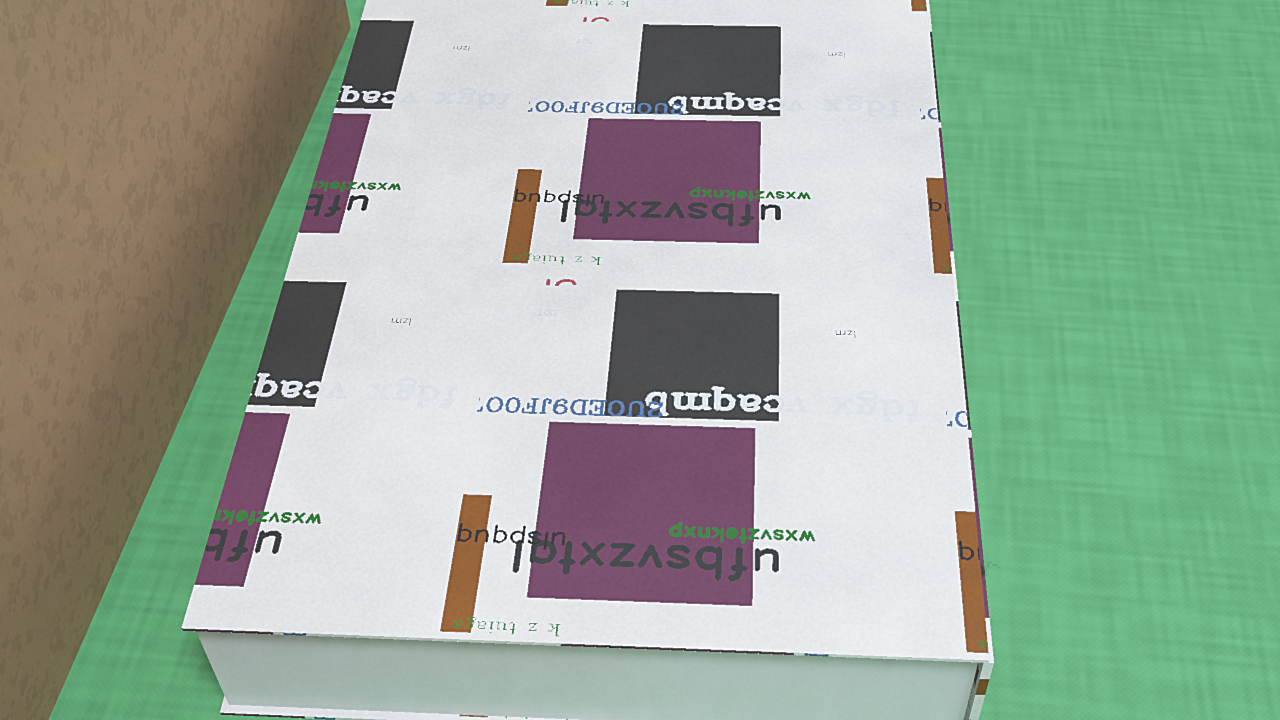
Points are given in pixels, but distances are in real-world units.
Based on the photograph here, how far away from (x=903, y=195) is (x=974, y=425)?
0.061m

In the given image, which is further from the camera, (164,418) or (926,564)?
(164,418)

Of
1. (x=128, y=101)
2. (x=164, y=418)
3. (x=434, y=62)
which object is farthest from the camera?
(x=434, y=62)

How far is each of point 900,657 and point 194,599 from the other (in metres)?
0.145

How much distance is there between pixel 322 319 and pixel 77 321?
58 millimetres

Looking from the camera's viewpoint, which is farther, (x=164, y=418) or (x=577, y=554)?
(x=164, y=418)

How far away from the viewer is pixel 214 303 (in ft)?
1.390

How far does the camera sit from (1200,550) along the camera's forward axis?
0.373 metres

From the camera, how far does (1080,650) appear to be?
35.6 centimetres

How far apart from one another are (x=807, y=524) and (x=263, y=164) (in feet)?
0.668

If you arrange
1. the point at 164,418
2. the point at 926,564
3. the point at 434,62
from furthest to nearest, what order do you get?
1. the point at 434,62
2. the point at 164,418
3. the point at 926,564

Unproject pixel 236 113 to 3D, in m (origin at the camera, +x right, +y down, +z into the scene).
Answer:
(-0.109, -0.067, 0.427)

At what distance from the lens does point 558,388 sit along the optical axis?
364 millimetres

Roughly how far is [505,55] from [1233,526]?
0.230 metres

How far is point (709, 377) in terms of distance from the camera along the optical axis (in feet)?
1.198

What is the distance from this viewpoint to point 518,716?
347 mm

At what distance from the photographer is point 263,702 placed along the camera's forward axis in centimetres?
34.9

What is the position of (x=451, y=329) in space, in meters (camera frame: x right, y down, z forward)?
(-0.045, -0.007, 0.377)

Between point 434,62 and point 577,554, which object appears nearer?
point 577,554

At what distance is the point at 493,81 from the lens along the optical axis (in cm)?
43.9

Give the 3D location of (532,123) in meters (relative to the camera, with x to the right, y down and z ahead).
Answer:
(-0.029, -0.064, 0.427)

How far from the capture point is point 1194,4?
51.3cm

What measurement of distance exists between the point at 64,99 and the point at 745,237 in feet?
0.532
